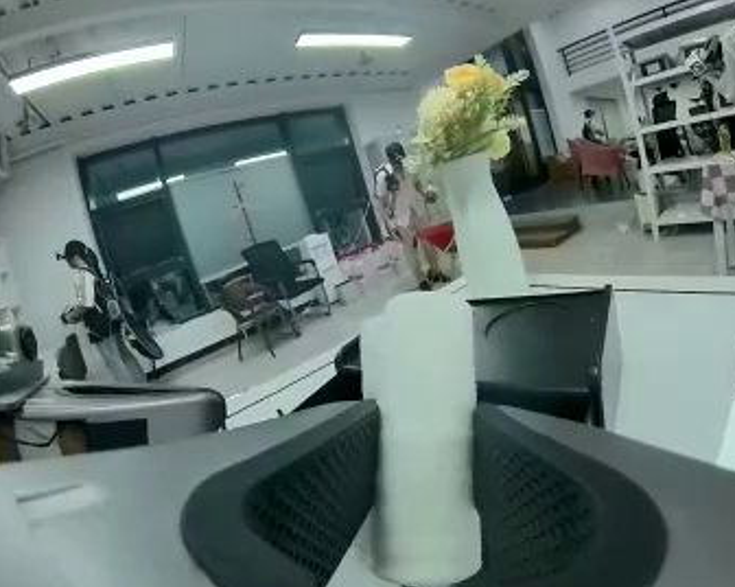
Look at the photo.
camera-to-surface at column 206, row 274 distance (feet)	12.9
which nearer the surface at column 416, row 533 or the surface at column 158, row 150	surface at column 416, row 533
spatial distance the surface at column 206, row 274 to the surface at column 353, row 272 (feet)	5.8
